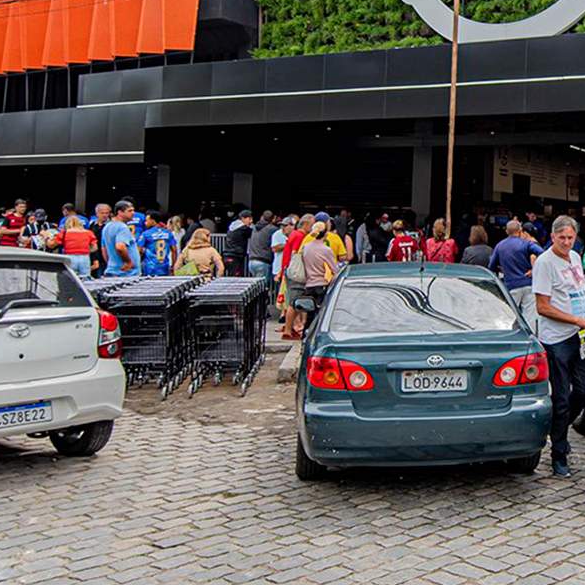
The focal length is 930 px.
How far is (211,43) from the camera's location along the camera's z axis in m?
25.1

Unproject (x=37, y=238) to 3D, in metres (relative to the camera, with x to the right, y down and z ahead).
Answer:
(-4.30, -0.90, 15.38)

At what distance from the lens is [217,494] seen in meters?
6.31

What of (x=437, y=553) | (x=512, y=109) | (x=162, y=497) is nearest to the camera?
(x=437, y=553)

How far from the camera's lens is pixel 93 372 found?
6483 mm

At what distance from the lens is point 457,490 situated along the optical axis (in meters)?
6.38

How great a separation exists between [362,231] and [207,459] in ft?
37.2

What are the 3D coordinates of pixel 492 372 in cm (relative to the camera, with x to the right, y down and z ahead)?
(123, 48, 598)

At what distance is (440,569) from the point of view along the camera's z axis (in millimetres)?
4997

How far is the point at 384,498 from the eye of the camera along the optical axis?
619cm

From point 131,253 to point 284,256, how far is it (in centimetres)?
257

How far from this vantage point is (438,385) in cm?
594

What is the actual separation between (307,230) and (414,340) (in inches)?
263

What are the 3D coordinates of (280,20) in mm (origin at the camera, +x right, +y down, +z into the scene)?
(-286, -6897, 23127)

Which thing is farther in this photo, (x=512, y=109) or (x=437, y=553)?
(x=512, y=109)

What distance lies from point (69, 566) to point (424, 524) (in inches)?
82.3

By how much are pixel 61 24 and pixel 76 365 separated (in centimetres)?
2175

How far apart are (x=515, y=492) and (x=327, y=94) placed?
12075 millimetres

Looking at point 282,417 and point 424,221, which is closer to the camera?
point 282,417

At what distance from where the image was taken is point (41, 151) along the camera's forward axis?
2247cm

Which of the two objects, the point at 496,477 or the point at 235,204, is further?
the point at 235,204

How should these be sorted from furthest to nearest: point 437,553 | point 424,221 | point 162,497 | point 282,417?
point 424,221, point 282,417, point 162,497, point 437,553

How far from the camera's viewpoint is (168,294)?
30.7 ft
